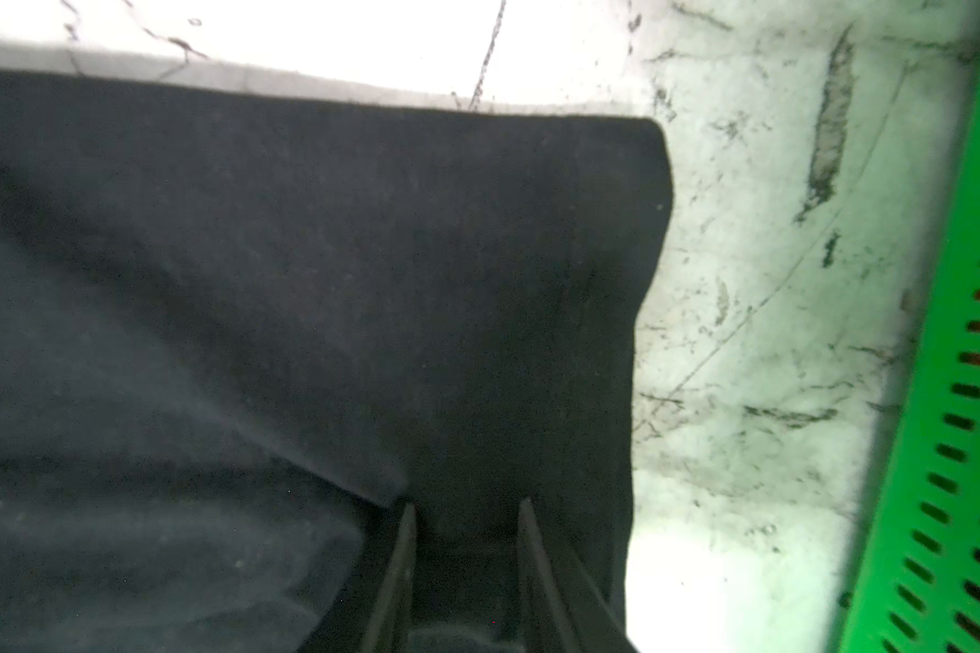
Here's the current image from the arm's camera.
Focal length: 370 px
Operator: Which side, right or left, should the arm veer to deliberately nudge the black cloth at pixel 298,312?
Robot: left
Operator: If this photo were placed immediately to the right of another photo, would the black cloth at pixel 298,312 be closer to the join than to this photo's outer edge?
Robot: yes
